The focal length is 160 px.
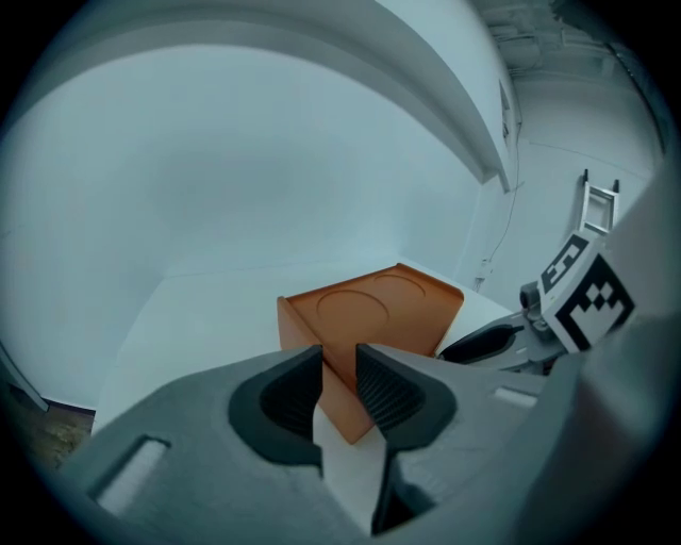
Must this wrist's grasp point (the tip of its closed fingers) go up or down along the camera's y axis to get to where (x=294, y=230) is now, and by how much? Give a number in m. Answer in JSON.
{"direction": "up", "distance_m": 0.163}

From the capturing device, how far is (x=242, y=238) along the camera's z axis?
0.35 meters

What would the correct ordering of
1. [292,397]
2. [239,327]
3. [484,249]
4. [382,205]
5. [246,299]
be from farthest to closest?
[484,249] > [382,205] > [246,299] > [239,327] > [292,397]

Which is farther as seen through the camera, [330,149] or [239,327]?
[330,149]

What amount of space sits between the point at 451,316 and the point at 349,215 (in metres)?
0.41

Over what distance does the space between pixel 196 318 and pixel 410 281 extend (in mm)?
352

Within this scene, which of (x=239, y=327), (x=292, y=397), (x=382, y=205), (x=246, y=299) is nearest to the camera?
(x=292, y=397)

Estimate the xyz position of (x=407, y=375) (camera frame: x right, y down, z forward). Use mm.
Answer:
(29, 46, 60)

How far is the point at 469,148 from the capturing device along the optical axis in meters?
0.68

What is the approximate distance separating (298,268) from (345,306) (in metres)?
0.31

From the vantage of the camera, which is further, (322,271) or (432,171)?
(432,171)

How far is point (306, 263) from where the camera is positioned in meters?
0.47

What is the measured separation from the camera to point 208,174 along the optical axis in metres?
0.25

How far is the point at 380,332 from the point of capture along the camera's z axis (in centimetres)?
13.7

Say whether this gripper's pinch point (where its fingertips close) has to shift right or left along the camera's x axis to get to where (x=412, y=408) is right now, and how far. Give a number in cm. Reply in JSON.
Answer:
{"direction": "right", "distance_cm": 2.2}

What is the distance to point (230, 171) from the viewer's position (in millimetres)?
278

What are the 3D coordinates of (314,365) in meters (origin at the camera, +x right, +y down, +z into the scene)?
(-0.015, 0.056, 0.086)

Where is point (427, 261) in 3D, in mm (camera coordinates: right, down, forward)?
(498, -56, 857)

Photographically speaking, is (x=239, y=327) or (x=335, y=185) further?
(x=335, y=185)

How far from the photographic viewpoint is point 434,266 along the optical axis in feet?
3.08

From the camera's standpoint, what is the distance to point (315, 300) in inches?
6.14

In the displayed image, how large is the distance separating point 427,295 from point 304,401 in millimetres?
185

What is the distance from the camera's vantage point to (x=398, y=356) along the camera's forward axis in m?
0.08

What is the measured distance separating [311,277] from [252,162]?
307mm

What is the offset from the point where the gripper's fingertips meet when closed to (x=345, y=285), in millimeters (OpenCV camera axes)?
(-2, -36, 76)

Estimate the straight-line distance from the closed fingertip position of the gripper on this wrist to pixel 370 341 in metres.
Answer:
0.03

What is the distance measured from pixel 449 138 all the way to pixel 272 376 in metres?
1.02
